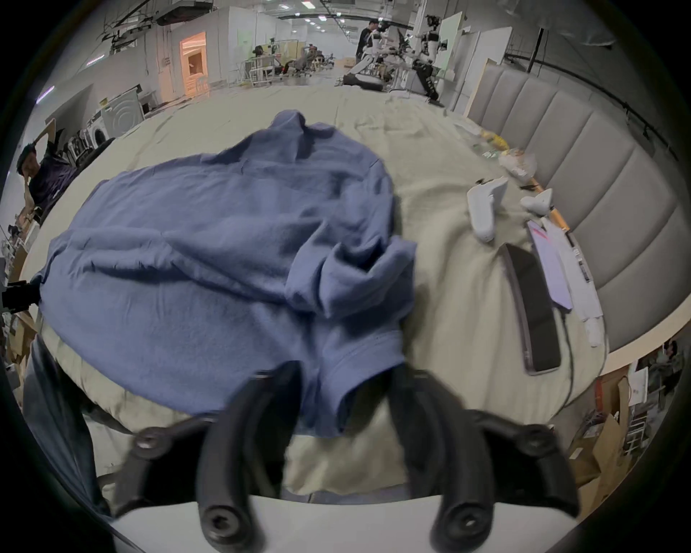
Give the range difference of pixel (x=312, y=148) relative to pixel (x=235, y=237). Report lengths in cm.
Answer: 15.1 cm
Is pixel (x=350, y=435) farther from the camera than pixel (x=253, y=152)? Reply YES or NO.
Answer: NO
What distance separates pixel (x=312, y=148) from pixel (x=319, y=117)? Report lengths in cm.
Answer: 9.0 cm
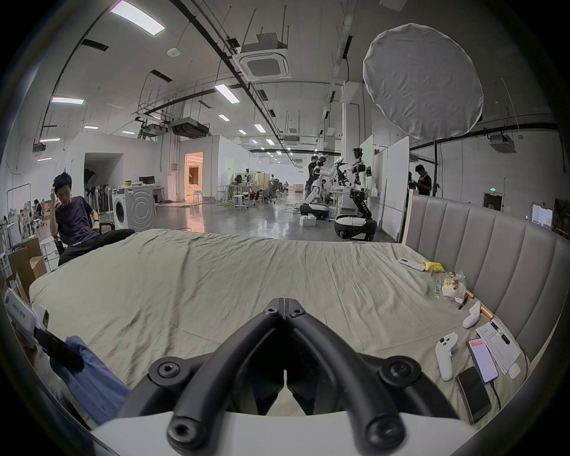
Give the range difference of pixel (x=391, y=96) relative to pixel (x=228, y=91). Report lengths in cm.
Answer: -260.0 cm
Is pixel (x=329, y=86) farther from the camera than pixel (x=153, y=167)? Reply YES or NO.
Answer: NO
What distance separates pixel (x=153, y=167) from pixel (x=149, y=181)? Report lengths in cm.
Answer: 88.0 cm
